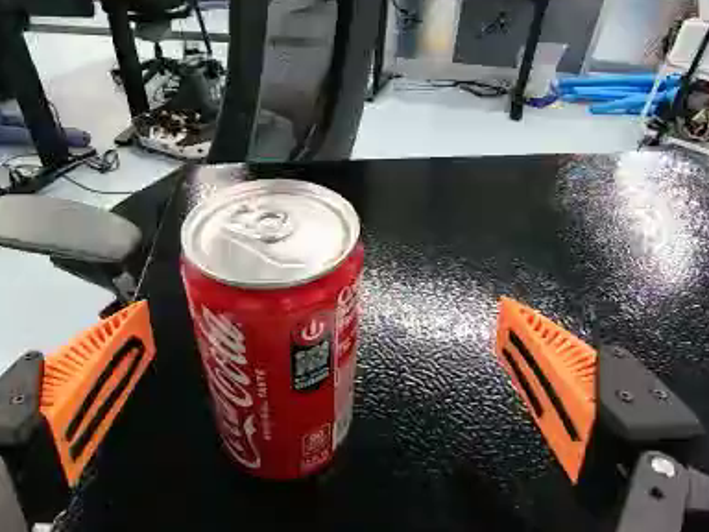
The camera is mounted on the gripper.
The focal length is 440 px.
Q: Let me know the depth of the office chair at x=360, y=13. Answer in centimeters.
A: 52.0
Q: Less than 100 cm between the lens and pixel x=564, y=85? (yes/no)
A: no
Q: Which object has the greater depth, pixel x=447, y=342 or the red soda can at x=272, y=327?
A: pixel x=447, y=342
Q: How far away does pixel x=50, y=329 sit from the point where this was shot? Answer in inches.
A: 49.4
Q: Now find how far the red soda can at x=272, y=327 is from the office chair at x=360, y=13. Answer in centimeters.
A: 50.9
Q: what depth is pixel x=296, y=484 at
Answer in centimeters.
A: 18.9
